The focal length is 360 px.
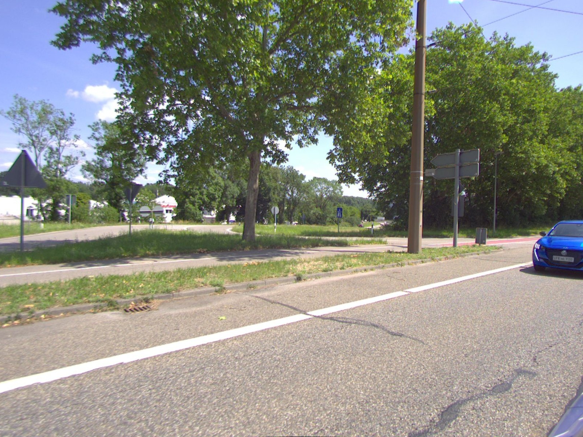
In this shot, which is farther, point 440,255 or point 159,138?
point 159,138

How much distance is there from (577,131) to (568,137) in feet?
4.18

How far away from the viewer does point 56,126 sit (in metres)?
42.8

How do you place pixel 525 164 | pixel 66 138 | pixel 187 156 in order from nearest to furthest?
pixel 187 156
pixel 525 164
pixel 66 138

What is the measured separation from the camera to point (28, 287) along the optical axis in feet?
21.2

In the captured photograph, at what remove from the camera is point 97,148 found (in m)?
14.4

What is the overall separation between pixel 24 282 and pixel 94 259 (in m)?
3.59

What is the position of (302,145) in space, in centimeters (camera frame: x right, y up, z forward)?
(60, 383, 1967)

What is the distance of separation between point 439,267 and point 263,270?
5483 millimetres

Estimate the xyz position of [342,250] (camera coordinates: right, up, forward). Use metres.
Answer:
(1.96, -1.17, 13.80)

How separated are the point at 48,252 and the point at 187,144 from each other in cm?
925

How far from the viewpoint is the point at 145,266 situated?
8.83 m

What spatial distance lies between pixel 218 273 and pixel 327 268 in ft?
9.12

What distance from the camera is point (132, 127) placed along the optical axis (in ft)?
47.0

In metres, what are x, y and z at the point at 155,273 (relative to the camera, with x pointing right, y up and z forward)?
(-2.93, -1.14, 7.92)

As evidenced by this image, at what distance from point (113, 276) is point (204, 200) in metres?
60.7

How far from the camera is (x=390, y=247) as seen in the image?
1575cm

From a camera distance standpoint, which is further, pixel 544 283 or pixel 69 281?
pixel 544 283

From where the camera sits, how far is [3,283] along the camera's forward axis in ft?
22.1

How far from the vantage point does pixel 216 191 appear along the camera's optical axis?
2695 inches

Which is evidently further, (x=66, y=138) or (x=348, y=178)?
(x=66, y=138)

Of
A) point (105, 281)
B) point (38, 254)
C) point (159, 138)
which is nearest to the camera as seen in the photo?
point (105, 281)

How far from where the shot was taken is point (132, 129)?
1434cm
